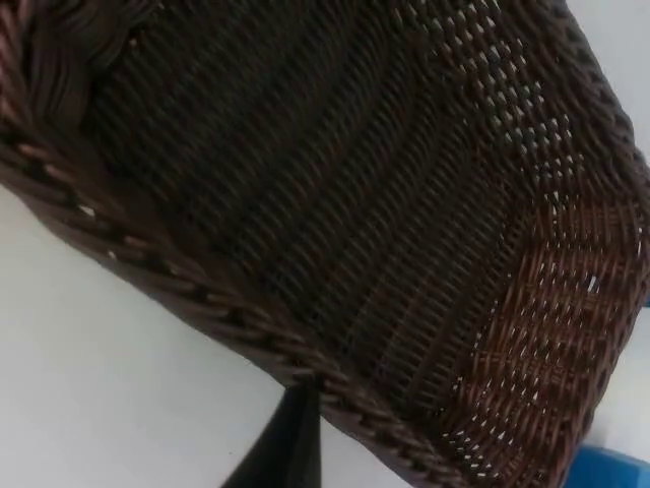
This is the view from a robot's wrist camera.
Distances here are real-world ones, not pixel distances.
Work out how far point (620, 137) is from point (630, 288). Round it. 7 centimeters
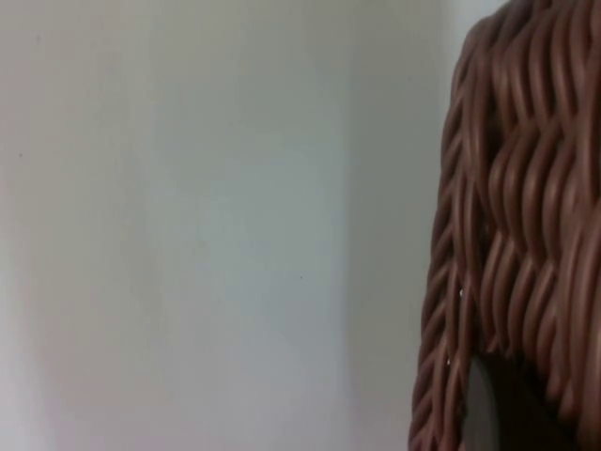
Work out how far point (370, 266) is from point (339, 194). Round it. 4 centimeters
